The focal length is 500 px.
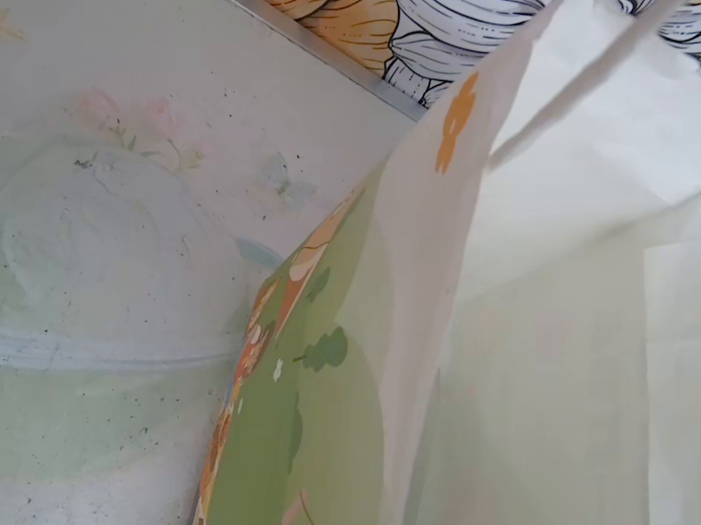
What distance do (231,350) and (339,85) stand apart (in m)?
0.246

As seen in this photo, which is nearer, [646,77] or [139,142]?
[646,77]

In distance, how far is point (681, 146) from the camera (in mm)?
167

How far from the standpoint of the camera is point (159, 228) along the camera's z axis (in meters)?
0.346

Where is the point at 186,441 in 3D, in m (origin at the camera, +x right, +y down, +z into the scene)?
(-0.097, 0.102, 0.305)

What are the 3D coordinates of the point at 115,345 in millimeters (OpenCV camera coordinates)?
(-137, 48, 309)

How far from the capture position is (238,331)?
34.3 centimetres

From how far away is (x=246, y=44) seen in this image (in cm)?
43.2

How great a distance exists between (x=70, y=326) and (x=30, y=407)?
0.046 metres

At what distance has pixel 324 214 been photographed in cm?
40.7

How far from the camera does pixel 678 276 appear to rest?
181 millimetres

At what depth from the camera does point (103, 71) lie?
1.214 feet

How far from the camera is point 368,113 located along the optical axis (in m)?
0.465

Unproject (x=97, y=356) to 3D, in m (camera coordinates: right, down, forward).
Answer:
(-0.144, 0.052, 0.303)

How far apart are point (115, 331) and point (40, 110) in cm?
13.9

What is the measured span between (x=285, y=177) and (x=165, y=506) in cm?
23.0

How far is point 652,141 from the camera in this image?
169mm

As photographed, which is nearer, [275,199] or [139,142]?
[139,142]

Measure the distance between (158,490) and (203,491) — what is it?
0.086ft

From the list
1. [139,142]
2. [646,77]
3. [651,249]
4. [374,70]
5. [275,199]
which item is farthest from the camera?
[374,70]

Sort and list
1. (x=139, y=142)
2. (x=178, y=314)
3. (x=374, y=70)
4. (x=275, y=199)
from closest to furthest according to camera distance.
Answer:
(x=178, y=314) → (x=139, y=142) → (x=275, y=199) → (x=374, y=70)

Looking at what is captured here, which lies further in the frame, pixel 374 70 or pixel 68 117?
pixel 374 70

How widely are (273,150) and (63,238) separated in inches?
6.16
